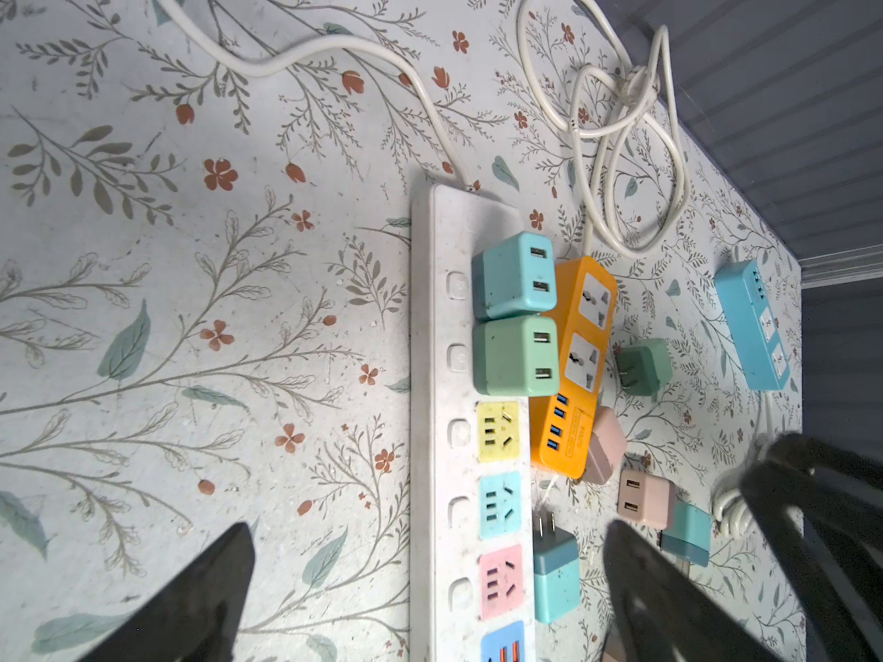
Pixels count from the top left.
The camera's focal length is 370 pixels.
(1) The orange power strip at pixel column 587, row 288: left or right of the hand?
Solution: right
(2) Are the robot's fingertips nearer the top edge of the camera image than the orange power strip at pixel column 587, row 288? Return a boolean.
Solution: False
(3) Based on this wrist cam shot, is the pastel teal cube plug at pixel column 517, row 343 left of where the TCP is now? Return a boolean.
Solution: False
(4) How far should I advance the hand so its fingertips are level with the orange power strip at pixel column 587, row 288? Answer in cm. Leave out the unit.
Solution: 21.5
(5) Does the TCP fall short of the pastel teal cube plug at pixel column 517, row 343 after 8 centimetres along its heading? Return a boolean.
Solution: True
